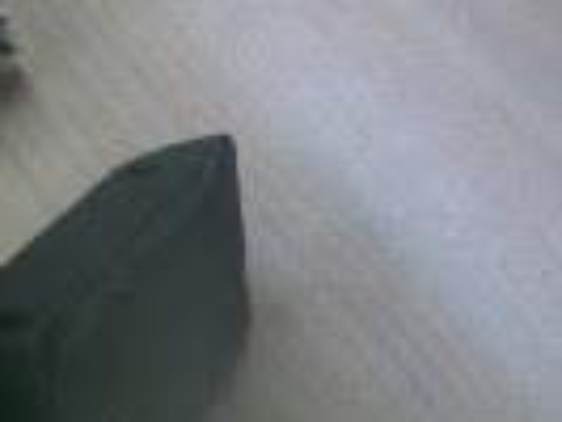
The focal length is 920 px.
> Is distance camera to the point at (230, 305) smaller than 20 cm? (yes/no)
Yes
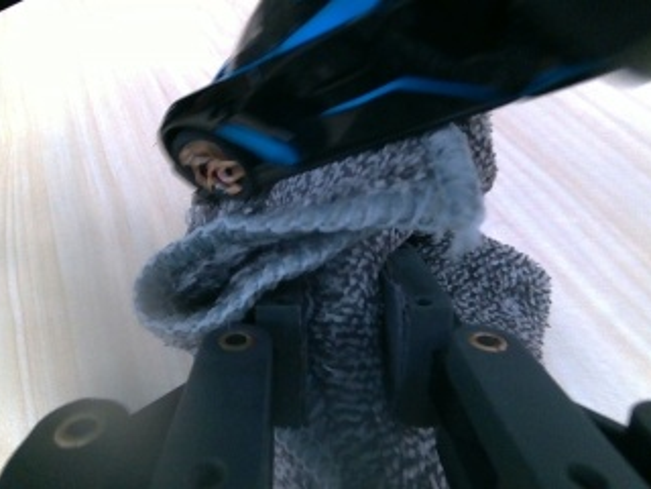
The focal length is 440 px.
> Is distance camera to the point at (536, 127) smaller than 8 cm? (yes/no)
No
